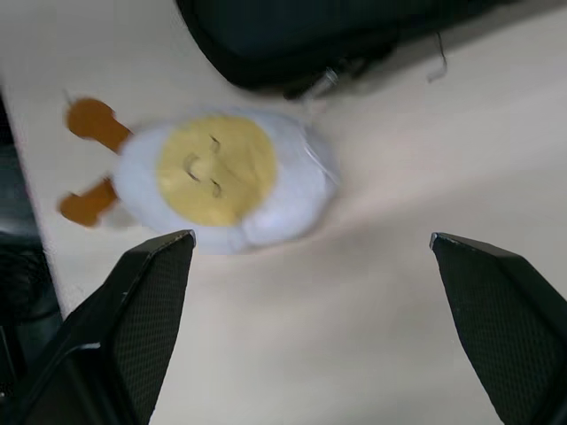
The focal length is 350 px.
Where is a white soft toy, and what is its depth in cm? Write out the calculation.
Pixel: (244, 177)
Endpoints: (114, 172), (336, 189)
Size in the image = √((336 − 114)² + (189 − 172)²) = 223 px
Physical size ≈ 10.2 cm
Depth = focal length × physical size / size in the image = 350 × 10.2 / 223 = 16.0 cm
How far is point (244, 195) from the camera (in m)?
0.147
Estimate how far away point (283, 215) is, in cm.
15.4
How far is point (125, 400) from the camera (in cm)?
6.1
